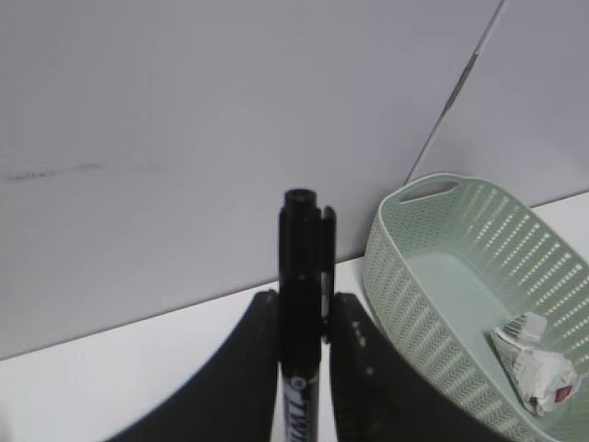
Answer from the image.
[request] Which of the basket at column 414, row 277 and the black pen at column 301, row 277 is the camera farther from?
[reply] The basket, it's more distant.
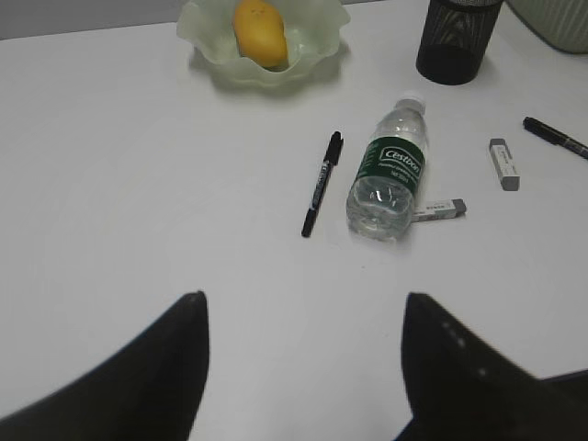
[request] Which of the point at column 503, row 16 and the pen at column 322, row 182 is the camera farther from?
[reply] The point at column 503, row 16, it's more distant.
